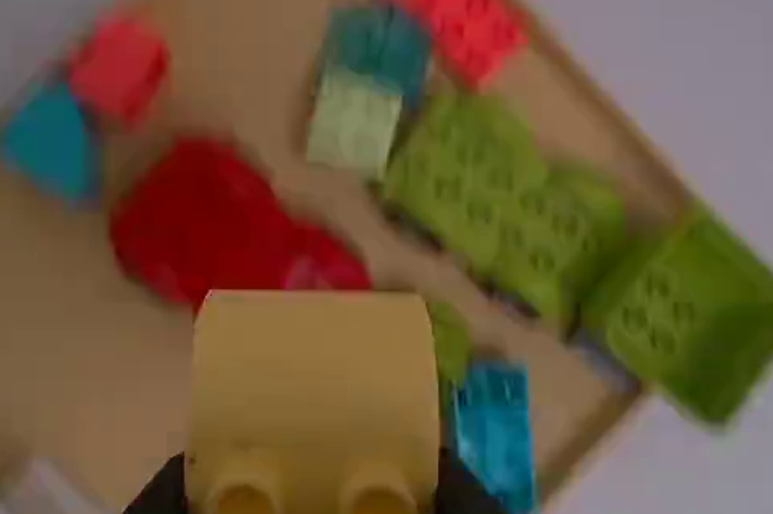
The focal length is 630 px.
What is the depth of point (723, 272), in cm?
24.6
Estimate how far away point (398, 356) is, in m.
0.087
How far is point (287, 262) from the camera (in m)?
0.235
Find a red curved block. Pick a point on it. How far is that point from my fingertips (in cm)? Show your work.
Where the fingertips would meet: at (313, 485), depth ≈ 9.5 cm
Red curved block: at (118, 71), depth ≈ 22.4 cm
Ahead = object depth - fingertip depth = 22.4 - 9.5 = 12.9 cm
Right of the fingertips ≈ -6.8 cm
Down from the fingertips ≈ -10.0 cm
Straight-line distance = √(ahead² + right² + down²) = √(12.9² + (-6.8)² + (-10.0)²) = 17.7 cm
